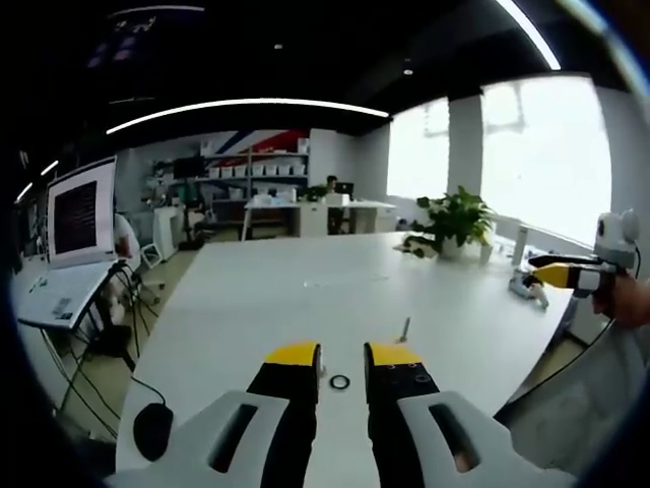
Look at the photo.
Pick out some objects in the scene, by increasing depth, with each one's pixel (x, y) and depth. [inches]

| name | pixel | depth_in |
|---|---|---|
| green potted plant | [458, 220] | 34.6 |
| computer monitor | [189, 168] | 110.8 |
| green potted plant | [314, 193] | 138.4 |
| computer monitor | [340, 187] | 146.6 |
| white storage bin | [225, 172] | 172.1 |
| white storage bin | [240, 171] | 176.5 |
| white storage bin | [235, 193] | 180.9 |
| white storage bin | [271, 169] | 185.1 |
| white storage bin | [299, 169] | 194.4 |

